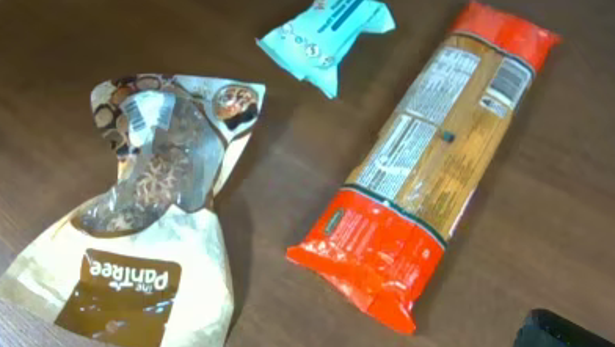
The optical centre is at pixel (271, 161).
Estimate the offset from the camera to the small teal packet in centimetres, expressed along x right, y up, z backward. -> (3.2, 9.7, -42.4)
